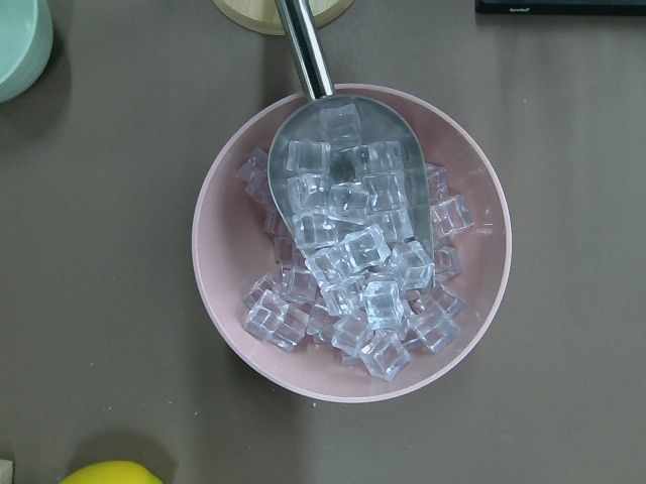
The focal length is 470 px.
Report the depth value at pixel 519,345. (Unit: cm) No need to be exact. about 38 centimeters
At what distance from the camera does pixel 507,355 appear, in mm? about 376 millimeters
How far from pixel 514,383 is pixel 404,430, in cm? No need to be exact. about 10 centimeters
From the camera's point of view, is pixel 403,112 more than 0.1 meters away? yep
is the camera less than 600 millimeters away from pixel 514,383 yep
